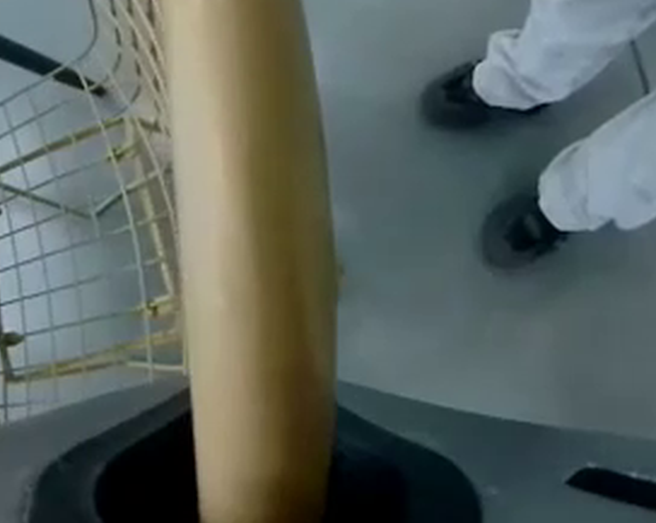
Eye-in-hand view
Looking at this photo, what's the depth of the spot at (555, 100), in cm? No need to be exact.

65 centimetres.

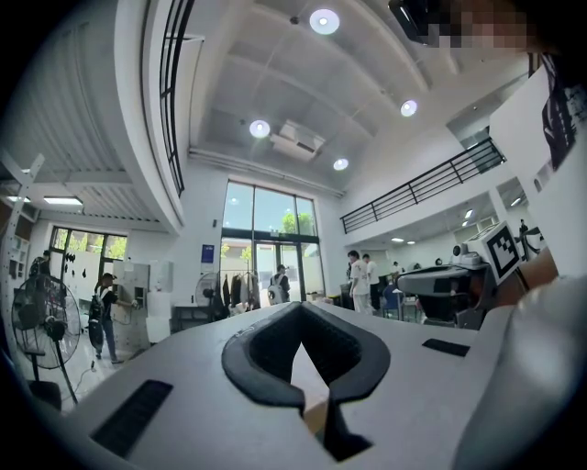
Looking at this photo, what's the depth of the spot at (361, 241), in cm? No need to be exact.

454 centimetres.

